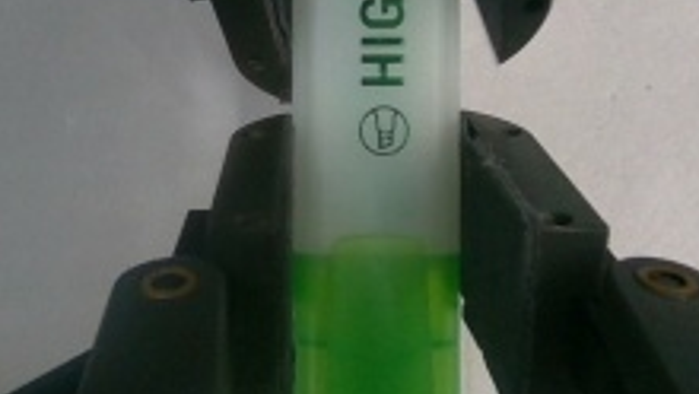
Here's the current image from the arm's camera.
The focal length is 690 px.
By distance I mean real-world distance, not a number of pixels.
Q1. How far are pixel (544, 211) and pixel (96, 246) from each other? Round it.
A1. 8 cm

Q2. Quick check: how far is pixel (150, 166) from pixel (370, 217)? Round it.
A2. 6 cm

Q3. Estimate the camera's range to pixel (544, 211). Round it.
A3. 7 cm

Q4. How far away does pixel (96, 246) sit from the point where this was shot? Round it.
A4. 12 cm

